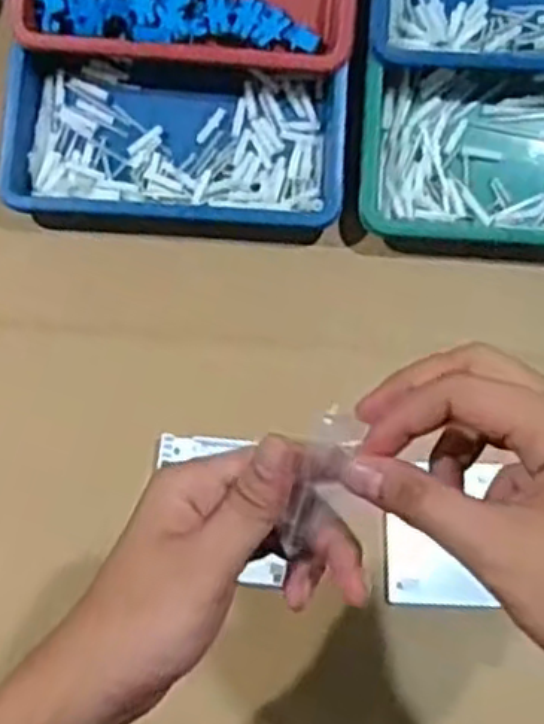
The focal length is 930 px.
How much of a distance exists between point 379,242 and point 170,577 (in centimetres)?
33.8

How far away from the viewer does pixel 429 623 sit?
1.980ft

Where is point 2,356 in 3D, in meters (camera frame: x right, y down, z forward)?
(-0.187, -0.004, 0.639)

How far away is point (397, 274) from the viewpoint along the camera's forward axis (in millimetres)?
646

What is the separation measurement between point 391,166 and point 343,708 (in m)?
0.353

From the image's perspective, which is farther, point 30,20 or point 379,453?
point 30,20

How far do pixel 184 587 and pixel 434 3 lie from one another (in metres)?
0.457

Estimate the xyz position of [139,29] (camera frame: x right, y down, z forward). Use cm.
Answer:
(-9.3, -23.4, 63.2)

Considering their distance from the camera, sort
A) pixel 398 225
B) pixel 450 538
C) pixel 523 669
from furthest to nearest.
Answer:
pixel 398 225 → pixel 523 669 → pixel 450 538

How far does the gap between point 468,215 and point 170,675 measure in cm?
39.5

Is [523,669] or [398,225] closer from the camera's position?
[523,669]

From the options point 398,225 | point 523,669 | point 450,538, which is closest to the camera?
point 450,538

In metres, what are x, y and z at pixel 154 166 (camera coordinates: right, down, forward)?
(-0.085, -0.142, 0.658)

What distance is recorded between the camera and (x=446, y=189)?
0.652 meters

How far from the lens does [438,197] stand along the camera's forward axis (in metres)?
0.651

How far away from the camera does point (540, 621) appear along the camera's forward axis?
12.73 inches

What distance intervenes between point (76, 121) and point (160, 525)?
1.225ft

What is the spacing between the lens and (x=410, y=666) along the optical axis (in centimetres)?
59.9

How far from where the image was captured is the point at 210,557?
38.2 centimetres

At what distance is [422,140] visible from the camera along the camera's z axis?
0.656 m

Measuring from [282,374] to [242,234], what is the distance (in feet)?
0.336

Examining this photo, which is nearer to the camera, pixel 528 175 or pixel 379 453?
pixel 379 453

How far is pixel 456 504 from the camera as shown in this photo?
33.7 cm
